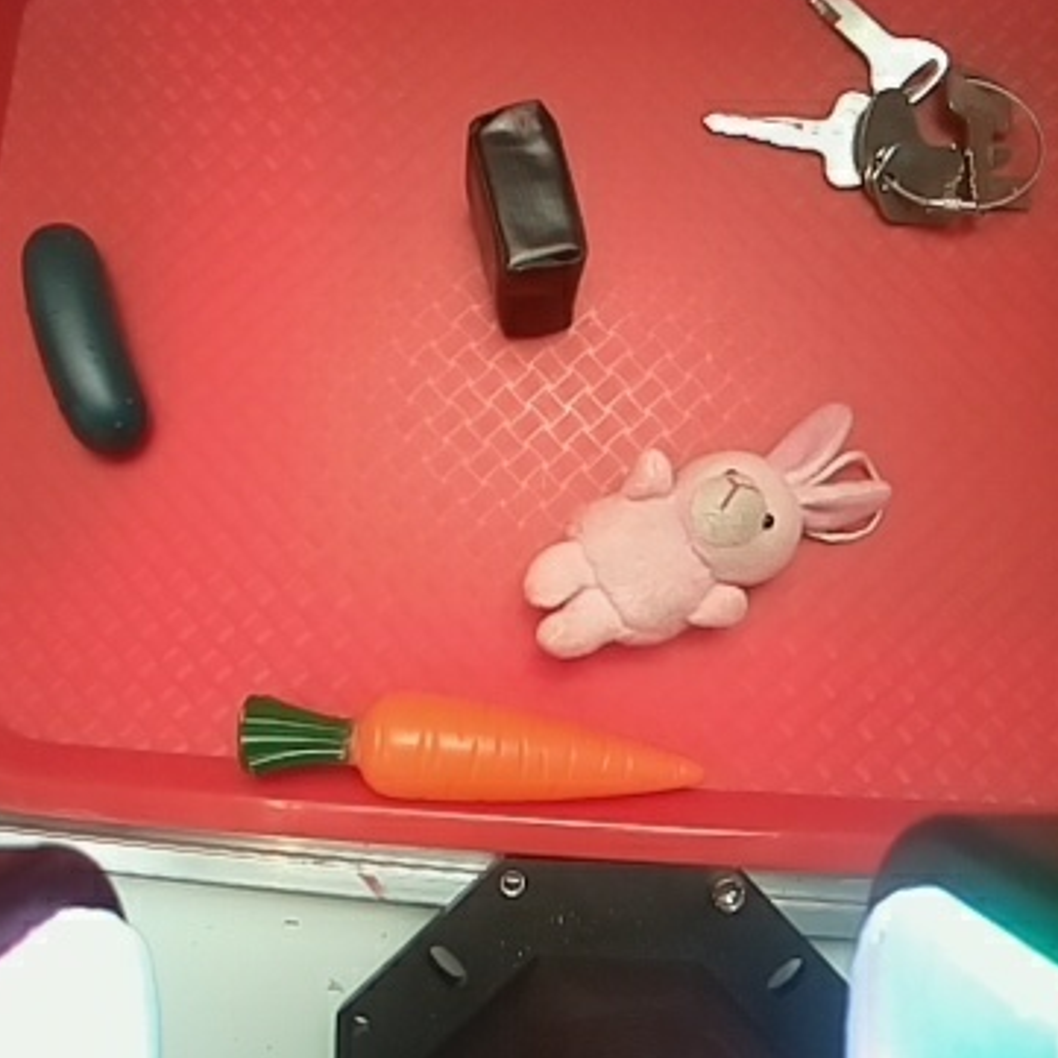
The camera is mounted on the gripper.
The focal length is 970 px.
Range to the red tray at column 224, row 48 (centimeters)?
30.0 cm.
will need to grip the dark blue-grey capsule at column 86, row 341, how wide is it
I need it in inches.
0.9 in.
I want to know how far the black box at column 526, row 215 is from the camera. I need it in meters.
0.251 m.
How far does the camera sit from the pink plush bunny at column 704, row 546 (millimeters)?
249 mm.
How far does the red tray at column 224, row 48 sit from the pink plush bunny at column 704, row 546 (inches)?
8.5 in.
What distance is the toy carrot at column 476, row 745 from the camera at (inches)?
9.9 in.
